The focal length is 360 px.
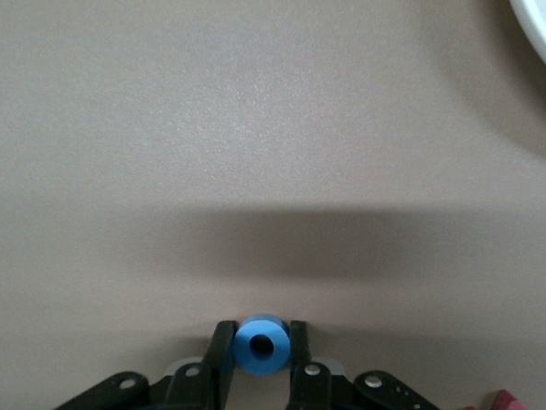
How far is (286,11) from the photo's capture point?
14.6 centimetres

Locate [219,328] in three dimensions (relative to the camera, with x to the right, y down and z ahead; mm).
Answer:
(-23, 53, 153)

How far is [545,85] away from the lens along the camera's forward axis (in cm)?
14.4

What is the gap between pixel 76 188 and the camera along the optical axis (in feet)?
0.51

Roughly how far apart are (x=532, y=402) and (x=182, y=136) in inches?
7.71

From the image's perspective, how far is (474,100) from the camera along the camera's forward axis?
146 millimetres

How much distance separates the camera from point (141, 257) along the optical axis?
156mm

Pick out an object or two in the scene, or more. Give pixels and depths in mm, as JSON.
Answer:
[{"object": "dark red letter", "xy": [499, 408], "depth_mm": 150}]

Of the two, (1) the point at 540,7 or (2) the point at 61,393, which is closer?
(1) the point at 540,7

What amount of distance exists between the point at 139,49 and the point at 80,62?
1.02 inches

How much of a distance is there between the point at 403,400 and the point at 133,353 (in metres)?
0.12

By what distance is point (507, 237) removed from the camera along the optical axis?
0.491ft

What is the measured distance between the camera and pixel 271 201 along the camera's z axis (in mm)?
153

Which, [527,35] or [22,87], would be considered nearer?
[527,35]

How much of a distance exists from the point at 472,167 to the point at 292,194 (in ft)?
0.26

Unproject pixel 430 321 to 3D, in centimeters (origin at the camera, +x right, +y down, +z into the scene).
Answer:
(7.0, 5.2, 15.4)

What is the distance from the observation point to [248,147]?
0.15 m
